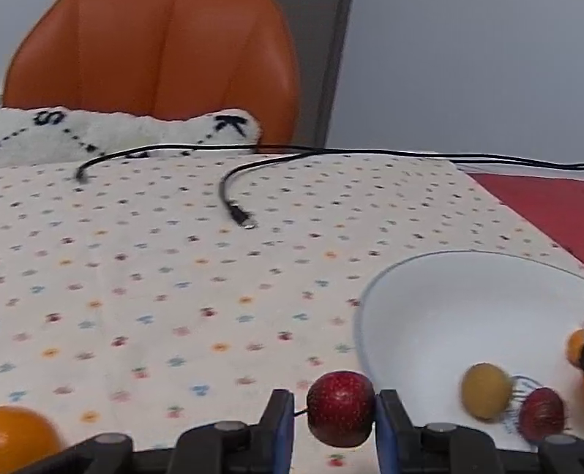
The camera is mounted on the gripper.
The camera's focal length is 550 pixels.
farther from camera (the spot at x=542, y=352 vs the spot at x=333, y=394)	spot at x=542, y=352
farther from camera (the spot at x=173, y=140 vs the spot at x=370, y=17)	spot at x=370, y=17
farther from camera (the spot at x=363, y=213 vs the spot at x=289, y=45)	spot at x=289, y=45
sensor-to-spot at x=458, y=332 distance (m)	0.293
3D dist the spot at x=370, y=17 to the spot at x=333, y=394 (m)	1.651
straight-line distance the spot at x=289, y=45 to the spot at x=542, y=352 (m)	0.632
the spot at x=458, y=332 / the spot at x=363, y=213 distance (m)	0.167
